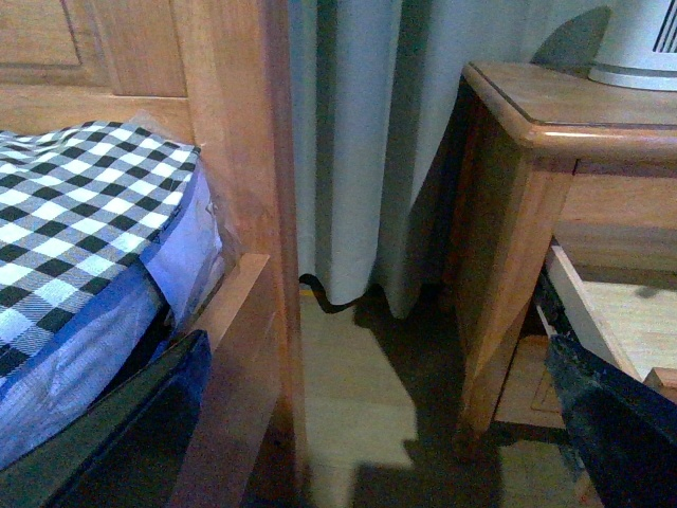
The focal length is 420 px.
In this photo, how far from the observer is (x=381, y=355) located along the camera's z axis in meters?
0.83

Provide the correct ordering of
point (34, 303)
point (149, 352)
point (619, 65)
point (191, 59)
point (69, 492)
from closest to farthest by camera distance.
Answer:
point (69, 492) → point (34, 303) → point (149, 352) → point (191, 59) → point (619, 65)

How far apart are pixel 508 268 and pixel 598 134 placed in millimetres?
146

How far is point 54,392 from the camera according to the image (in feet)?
0.53

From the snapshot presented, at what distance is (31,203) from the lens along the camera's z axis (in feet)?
0.69

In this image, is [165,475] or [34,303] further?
[34,303]

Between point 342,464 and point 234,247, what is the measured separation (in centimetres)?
42.7

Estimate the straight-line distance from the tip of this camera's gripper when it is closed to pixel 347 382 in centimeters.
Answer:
68.6

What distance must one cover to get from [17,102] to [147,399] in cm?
34.2

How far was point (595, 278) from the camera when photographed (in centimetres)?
45.5

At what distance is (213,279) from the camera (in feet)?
0.94

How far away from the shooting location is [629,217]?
378 mm

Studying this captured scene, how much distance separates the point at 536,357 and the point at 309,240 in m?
0.50

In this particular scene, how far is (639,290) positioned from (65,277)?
502mm

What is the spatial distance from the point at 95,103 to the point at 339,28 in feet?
1.38

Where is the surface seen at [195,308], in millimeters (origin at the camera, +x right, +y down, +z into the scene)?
(-87, 30, 257)

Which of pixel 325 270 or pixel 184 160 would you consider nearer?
pixel 184 160

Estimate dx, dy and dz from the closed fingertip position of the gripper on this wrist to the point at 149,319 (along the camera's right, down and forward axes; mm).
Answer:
(-104, 8, 110)

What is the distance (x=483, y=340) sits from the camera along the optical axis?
1.568ft

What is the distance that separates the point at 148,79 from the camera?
0.28m

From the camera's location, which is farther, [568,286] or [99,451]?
[568,286]

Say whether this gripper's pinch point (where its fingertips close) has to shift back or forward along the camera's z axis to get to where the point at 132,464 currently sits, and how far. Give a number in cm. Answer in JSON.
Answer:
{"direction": "back", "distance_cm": 3.0}

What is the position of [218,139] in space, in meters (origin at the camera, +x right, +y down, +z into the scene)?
(-0.084, -0.085, 0.296)

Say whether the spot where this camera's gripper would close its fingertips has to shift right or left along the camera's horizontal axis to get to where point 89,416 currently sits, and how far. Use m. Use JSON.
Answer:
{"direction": "left", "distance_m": 0.051}

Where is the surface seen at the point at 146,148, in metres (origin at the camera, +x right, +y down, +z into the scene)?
(-0.126, -0.073, 0.277)

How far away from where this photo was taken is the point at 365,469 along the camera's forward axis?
2.013ft

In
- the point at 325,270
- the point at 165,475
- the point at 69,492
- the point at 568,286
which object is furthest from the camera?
the point at 325,270
